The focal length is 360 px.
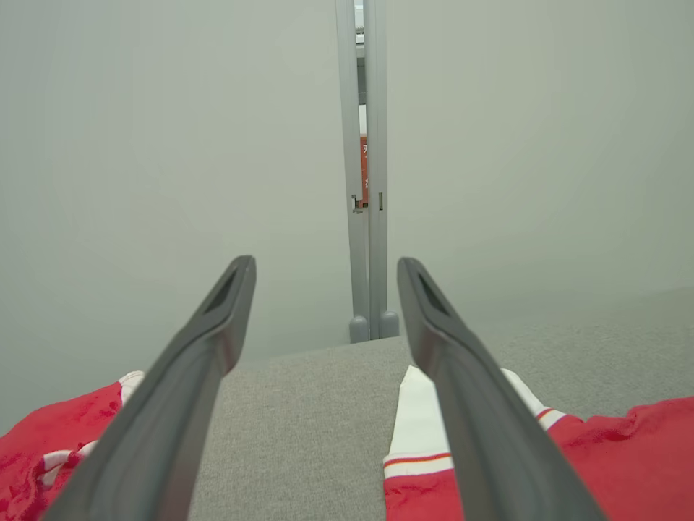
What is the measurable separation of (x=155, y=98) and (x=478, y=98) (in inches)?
22.79

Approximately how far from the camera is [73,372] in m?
0.66

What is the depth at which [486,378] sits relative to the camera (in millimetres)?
70

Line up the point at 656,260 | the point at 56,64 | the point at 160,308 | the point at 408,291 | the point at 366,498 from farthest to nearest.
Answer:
the point at 656,260 → the point at 160,308 → the point at 56,64 → the point at 366,498 → the point at 408,291

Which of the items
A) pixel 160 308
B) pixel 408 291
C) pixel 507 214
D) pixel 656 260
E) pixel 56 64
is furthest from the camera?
pixel 656 260

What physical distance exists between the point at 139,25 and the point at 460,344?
2.224 ft

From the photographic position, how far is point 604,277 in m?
0.88

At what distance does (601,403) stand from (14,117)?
870 mm

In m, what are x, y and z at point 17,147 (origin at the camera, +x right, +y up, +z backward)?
(-0.545, 0.186, -0.516)

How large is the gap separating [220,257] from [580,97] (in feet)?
2.54

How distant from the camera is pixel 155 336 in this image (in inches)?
26.71

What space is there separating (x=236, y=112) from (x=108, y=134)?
218mm

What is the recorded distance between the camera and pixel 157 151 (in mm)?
571

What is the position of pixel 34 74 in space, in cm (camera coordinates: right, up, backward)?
(-49.6, 29.7, -49.0)

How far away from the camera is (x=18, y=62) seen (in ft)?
1.57

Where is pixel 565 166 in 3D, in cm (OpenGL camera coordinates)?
(45.4, 19.7, -75.7)

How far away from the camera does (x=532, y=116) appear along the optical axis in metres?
0.70

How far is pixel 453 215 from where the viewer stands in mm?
739

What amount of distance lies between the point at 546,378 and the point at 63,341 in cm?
80.3

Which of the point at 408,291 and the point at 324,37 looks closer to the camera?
the point at 408,291

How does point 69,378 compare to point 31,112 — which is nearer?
point 31,112

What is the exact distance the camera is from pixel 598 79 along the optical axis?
0.71 meters

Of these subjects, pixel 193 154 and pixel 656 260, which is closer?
pixel 193 154
